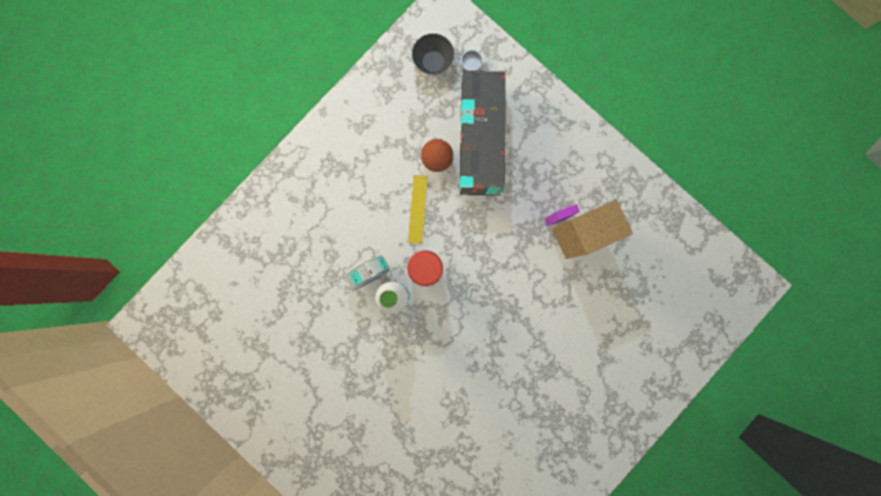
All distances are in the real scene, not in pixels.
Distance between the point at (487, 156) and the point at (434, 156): 4.1 inches
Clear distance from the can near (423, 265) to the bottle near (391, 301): 0.8 inches
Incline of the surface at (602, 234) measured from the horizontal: 0°
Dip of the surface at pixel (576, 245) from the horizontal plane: 89°
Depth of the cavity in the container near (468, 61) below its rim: 0.7 inches
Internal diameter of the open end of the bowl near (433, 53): 3.3 inches
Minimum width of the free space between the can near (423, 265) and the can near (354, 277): 1.5 inches
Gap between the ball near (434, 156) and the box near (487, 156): 0.5 inches
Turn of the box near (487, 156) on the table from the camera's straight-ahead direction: 2°
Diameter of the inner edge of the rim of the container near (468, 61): 1.6 inches
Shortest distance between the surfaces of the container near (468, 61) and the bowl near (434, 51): 0.8 inches
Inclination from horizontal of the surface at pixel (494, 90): 0°
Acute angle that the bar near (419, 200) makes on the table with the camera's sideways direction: 85°
